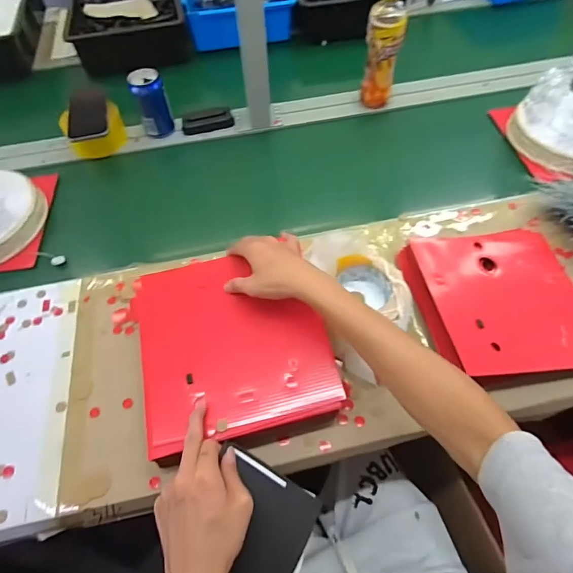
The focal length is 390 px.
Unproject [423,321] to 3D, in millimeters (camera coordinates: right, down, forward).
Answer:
(194, 49, 557)

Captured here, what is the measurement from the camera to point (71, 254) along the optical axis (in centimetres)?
78.0

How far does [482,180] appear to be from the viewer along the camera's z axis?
103.2 cm

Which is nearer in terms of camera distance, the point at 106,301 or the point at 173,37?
the point at 106,301

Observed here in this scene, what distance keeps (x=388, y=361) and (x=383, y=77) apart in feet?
2.09

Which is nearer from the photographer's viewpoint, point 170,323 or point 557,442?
point 170,323

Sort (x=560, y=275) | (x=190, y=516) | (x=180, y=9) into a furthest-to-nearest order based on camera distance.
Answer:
(x=180, y=9) → (x=560, y=275) → (x=190, y=516)

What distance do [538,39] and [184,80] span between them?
0.96m

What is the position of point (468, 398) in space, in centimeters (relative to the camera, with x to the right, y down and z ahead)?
(16.9, 10.4, 36.5)

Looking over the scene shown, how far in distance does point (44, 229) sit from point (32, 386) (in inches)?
12.20

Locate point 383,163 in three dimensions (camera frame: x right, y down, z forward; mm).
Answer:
(277, -353, 1127)

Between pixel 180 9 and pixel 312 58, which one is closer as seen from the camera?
pixel 180 9

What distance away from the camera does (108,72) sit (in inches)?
38.09

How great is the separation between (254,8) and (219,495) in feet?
2.33

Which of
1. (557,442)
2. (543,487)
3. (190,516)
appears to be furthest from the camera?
(557,442)

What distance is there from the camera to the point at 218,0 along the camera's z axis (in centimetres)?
95.6

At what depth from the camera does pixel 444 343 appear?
0.51m

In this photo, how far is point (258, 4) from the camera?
643mm

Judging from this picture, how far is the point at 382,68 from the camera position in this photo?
2.555 ft

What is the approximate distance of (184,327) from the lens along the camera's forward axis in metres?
0.51

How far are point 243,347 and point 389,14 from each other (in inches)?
25.88

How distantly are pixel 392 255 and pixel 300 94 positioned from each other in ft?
2.49

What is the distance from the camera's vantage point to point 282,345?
48.7cm
